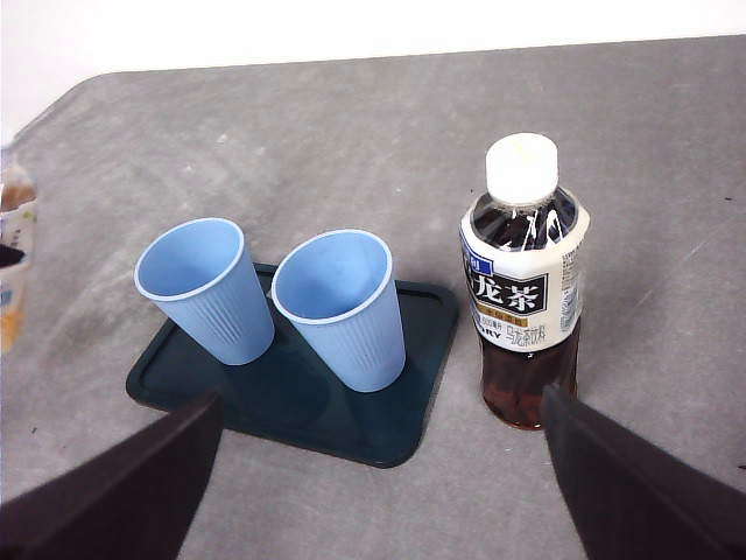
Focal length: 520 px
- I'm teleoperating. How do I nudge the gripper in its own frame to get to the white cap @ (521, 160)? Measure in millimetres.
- 60 mm to the right, 37 mm up, 127 mm forward
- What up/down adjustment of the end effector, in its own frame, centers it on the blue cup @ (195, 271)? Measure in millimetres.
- 77 mm down
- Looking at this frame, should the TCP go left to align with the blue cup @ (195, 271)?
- yes
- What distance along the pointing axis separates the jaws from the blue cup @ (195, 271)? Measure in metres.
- ~0.295 m
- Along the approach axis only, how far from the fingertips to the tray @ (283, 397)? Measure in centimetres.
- ~24.6 cm
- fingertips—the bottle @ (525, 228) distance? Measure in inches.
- ~5.5 in
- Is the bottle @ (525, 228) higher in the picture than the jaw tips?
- yes
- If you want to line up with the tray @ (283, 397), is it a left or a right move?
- left
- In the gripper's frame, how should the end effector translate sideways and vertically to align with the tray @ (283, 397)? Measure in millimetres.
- 77 mm to the left, 164 mm down
